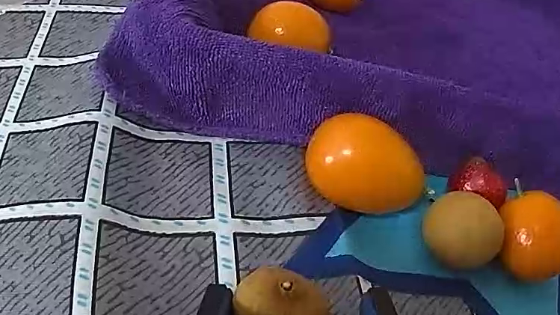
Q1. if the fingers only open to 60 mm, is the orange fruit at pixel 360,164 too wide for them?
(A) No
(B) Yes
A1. A

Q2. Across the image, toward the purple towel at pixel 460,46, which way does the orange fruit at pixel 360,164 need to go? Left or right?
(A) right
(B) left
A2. A

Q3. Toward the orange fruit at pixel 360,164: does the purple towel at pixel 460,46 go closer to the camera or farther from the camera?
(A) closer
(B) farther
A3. A

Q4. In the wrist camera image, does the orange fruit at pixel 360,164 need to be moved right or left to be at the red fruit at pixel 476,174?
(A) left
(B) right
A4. B

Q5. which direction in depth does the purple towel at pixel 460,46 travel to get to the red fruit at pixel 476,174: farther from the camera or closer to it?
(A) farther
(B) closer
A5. B

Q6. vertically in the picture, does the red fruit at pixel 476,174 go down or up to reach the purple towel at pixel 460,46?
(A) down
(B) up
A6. B

